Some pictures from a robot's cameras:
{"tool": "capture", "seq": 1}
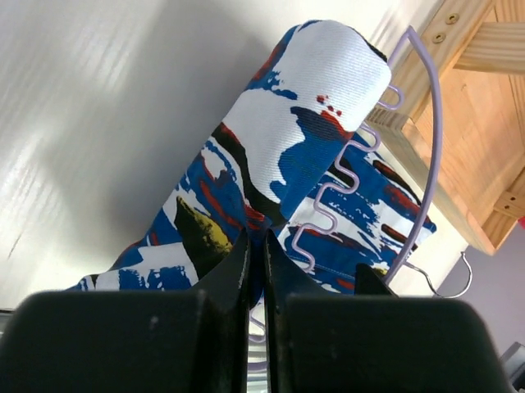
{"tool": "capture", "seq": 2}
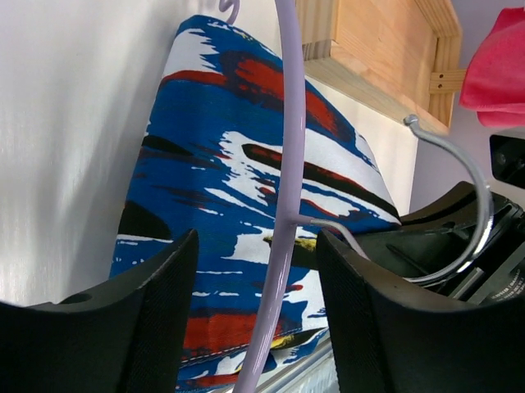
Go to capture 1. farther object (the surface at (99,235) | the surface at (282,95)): the surface at (99,235)
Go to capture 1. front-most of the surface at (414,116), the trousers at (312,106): the trousers at (312,106)
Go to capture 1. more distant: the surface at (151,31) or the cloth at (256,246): the surface at (151,31)
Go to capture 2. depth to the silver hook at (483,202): 23 centimeters
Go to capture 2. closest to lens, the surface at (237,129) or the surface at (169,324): the surface at (169,324)
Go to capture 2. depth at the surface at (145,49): 21 centimeters
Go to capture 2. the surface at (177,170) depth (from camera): 19 centimeters
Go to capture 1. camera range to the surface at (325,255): 39 centimeters
